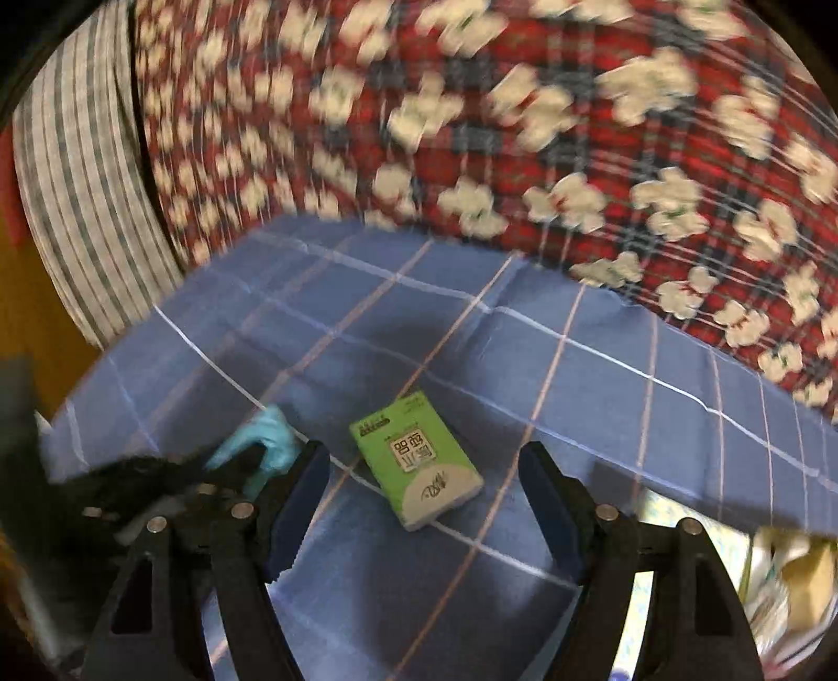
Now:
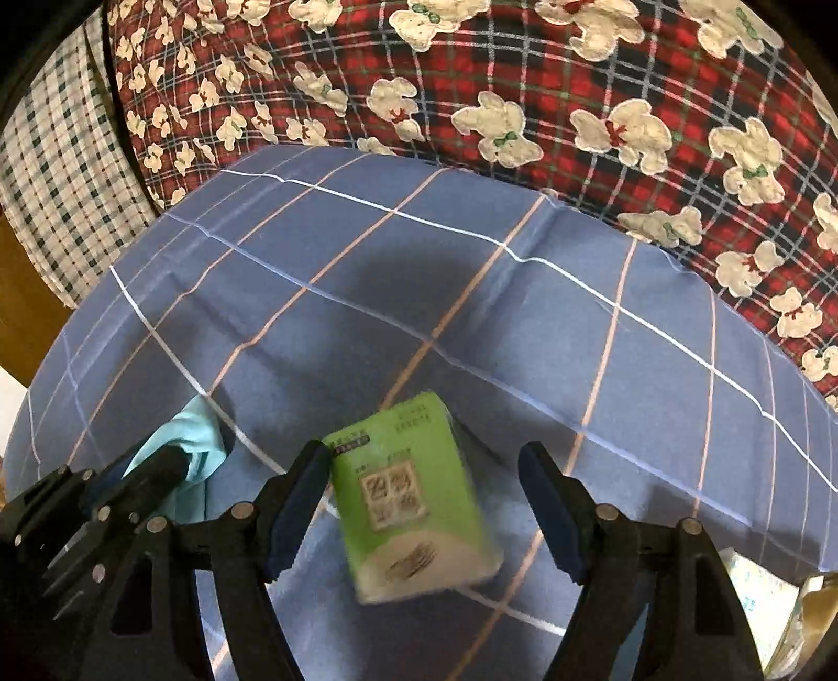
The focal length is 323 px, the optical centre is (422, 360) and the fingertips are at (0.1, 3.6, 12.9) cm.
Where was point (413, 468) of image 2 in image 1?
[422, 433]
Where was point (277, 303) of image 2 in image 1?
[310, 341]
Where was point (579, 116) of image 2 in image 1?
[531, 193]
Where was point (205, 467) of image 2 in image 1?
[275, 458]
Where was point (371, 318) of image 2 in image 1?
[380, 352]
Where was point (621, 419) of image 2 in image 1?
[566, 417]
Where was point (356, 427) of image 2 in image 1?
[377, 414]
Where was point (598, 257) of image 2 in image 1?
[551, 303]
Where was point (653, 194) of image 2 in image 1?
[595, 246]
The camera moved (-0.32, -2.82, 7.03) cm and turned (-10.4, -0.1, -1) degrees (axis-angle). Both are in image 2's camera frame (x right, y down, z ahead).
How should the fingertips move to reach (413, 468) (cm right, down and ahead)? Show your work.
In image 1: (422, 433)
Lens distortion: small
Without the rotation = (422, 433) rotated by (10.4, 0.1, 1) degrees = (422, 373)
Shift in y = 373 - 468 = -95 px
Pixels from centre = 373 - 360 = 13 px
Depth = (focal length · move down - pixels from centre · move ahead) / shift = (323 · (-2.82) - 13 · 7.03) / (-95) = (-910.86 - 91.39) / (-95) = -1002.25 / (-95) = 10.6 cm
Right of the camera ≈ -0.3 cm
Down from the camera ≈ 3.7 cm
From the fingertips = (right, down, depth) - fingertips = (-0.3, 3.7, 10.6) - (0.1, 3.6, 12.9) = (-0.4, 0.1, -2.3) cm
Is that point where the fingertips would close? yes
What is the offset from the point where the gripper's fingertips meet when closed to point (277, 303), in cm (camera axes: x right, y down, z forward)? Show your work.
In image 1: (310, 341)
Lens distortion: too large to triangulate
Estimated depth ≈ 17.9 cm
Right of the camera ≈ -8.8 cm
Down from the camera ≈ -3.5 cm
From the fingertips = (right, down, depth) - fingertips = (-8.8, -3.5, 17.9) - (0.1, 3.6, 12.9) = (-8.9, -7.1, 5.0) cm
Is that point where the fingertips would close? no
